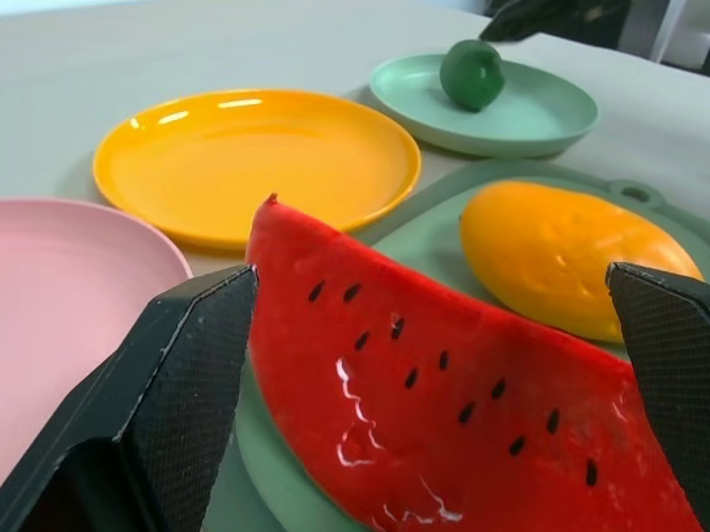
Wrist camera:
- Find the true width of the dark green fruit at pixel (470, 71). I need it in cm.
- Around 5.3 centimetres across.
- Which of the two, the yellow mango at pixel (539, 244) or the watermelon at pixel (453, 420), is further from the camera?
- The yellow mango is deeper.
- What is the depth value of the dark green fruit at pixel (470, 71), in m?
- It's 0.423 metres away.
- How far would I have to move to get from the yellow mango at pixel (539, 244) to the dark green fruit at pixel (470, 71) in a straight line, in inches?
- It's about 9.7 inches.
